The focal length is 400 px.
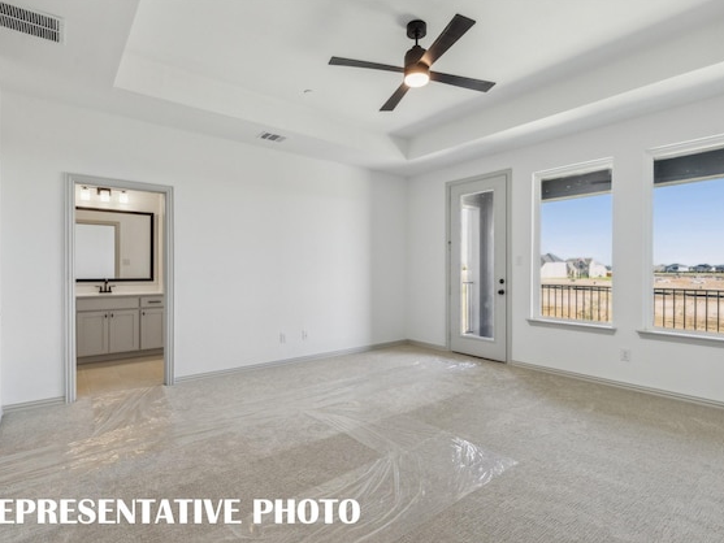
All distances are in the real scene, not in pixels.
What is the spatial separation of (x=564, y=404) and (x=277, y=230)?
3.69 m

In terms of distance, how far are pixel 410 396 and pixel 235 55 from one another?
3.43 meters

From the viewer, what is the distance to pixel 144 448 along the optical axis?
280cm

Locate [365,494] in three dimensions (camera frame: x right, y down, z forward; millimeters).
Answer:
(23, 1248, 2252)

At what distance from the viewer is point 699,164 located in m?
3.73

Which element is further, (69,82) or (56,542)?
(69,82)

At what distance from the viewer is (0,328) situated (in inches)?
135

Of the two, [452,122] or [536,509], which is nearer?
[536,509]

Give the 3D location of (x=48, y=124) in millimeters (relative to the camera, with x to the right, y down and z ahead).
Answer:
(-2813, -1326, 3661)

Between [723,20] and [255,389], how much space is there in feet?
16.3

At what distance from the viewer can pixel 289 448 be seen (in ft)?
9.14

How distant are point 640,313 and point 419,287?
301 centimetres

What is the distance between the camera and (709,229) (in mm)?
3703

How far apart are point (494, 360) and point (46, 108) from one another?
551cm

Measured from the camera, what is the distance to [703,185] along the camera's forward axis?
12.3 ft

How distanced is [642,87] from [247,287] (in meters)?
4.38

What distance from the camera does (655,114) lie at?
3860 mm

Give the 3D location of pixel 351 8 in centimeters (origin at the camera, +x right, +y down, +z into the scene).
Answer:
(-7, -186, 284)

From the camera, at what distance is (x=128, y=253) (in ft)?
19.0

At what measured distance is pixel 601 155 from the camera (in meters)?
4.26

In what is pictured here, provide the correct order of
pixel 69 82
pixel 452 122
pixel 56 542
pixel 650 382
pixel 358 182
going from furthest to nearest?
1. pixel 358 182
2. pixel 452 122
3. pixel 650 382
4. pixel 69 82
5. pixel 56 542

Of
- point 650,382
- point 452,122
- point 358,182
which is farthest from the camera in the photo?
point 358,182

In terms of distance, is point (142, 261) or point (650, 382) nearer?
point (650, 382)
